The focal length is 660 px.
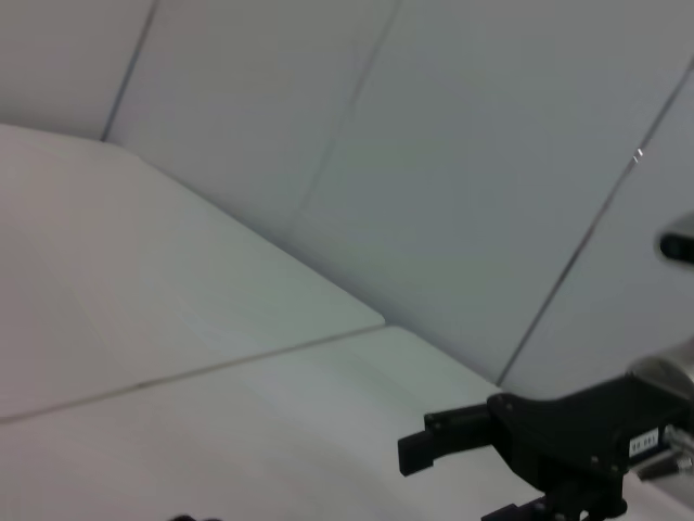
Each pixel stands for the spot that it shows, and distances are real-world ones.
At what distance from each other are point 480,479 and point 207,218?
21.49 inches

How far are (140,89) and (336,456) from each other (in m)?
0.80

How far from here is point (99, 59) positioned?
1.06 meters

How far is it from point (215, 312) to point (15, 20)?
57.5 centimetres

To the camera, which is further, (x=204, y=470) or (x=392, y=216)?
(x=392, y=216)

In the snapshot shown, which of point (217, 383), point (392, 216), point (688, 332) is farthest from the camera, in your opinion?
point (392, 216)

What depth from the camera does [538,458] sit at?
349 mm

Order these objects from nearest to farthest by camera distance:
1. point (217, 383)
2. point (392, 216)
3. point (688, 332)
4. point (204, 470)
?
point (204, 470)
point (217, 383)
point (688, 332)
point (392, 216)

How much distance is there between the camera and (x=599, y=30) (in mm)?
804

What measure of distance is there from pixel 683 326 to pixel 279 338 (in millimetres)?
475

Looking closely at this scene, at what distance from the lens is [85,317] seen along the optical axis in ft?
1.81

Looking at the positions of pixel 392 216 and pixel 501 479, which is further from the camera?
pixel 392 216

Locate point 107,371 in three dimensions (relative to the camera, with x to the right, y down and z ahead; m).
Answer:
(-0.172, 0.080, 0.494)

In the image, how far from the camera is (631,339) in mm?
808

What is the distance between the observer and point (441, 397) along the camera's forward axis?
74.0 cm

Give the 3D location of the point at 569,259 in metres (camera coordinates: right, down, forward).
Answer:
(0.288, -0.005, 0.832)

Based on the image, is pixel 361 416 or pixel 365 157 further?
pixel 365 157

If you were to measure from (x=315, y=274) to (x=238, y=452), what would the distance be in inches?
19.79

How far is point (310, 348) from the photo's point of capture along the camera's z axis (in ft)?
2.31

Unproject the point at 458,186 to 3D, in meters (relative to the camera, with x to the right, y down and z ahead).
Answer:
(0.159, -0.105, 0.887)

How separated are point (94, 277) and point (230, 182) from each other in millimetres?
442

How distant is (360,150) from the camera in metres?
0.94

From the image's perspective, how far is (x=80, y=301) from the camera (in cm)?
57.4
